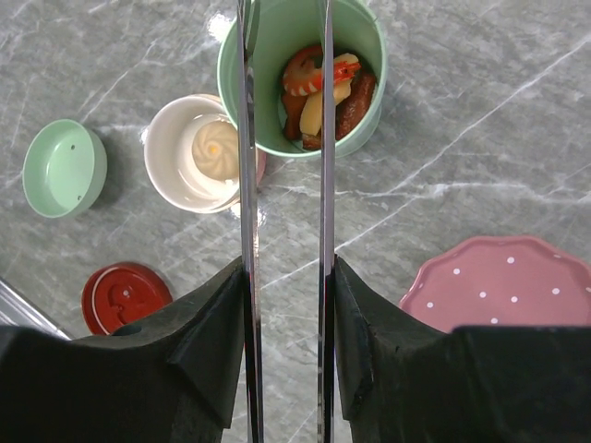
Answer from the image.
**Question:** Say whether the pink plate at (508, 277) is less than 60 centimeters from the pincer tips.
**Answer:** Yes.

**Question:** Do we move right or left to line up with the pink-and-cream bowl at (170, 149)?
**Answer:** Left.

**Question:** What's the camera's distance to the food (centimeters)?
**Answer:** About 30.2 centimeters.

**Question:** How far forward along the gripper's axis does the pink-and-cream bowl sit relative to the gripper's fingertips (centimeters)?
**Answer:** About 21.6 centimeters.

